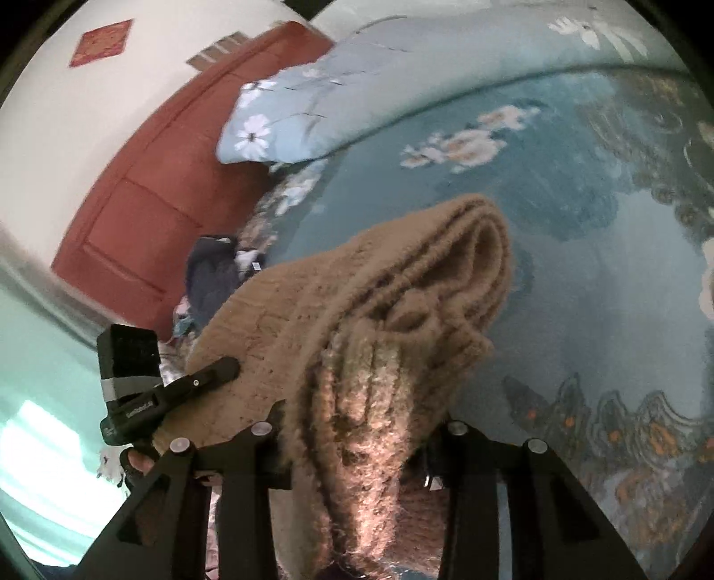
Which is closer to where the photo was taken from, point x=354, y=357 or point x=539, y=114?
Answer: point x=354, y=357
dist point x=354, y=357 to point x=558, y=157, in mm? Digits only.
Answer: 285
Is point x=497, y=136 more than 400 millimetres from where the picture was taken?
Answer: No.
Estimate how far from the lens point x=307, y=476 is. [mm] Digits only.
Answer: 67
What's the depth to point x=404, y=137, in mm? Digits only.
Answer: 417
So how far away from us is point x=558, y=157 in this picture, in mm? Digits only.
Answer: 191
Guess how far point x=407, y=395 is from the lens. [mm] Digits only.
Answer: 80
